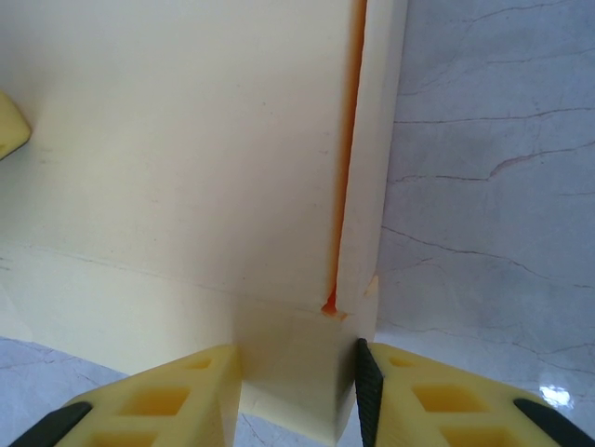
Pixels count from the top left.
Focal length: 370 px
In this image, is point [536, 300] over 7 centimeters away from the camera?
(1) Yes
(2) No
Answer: 1
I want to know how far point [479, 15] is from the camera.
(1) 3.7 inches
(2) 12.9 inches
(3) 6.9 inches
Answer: 1
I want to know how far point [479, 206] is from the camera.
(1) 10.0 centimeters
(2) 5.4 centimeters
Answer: 1
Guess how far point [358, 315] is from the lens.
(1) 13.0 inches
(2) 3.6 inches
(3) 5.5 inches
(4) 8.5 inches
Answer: 2
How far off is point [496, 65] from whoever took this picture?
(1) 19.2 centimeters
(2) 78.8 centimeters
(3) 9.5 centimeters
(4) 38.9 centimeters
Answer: 3
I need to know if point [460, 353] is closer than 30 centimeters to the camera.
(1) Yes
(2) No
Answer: 1
